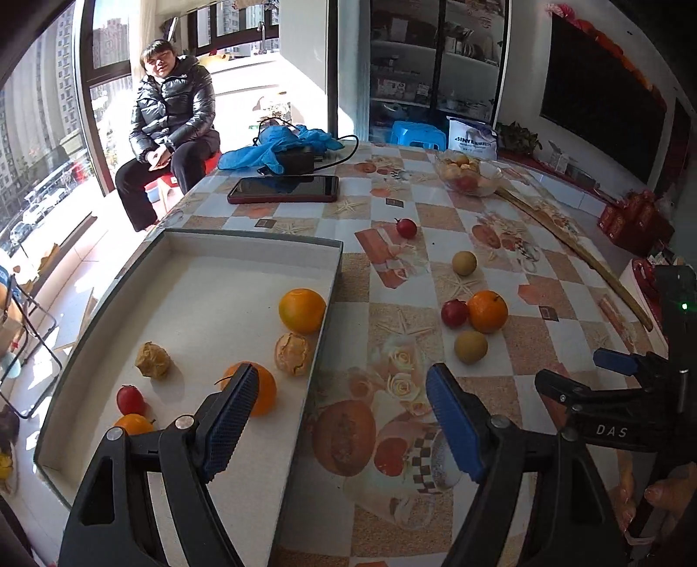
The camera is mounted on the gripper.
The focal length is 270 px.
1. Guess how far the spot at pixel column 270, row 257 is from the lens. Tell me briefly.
The spot at pixel column 270, row 257 has a depth from the camera of 25.6cm.
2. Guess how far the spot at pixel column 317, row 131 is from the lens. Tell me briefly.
The spot at pixel column 317, row 131 has a depth from the camera of 46.1cm.
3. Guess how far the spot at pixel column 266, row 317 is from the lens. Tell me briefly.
The spot at pixel column 266, row 317 has a depth from the camera of 21.7cm.
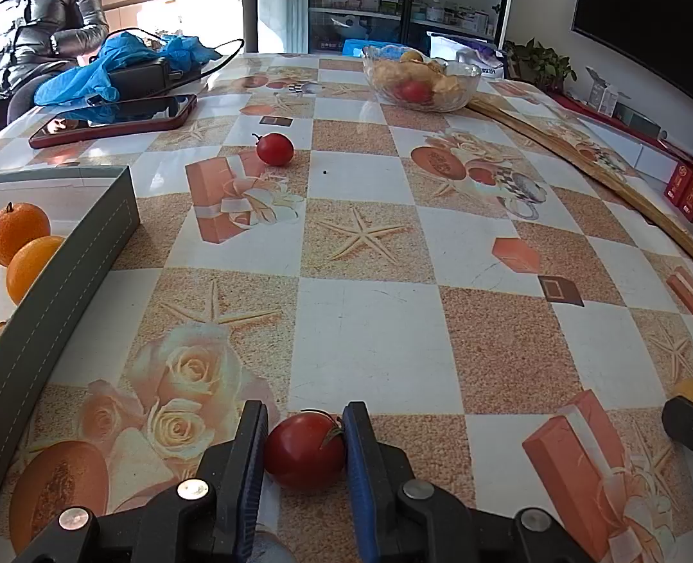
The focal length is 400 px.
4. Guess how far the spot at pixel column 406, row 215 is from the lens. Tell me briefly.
The spot at pixel column 406, row 215 has a depth from the camera of 21.9cm.
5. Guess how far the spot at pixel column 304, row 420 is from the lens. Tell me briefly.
The spot at pixel column 304, row 420 has a depth from the camera of 10.4cm.
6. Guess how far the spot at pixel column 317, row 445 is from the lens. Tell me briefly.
The spot at pixel column 317, row 445 has a depth from the camera of 10.0cm.
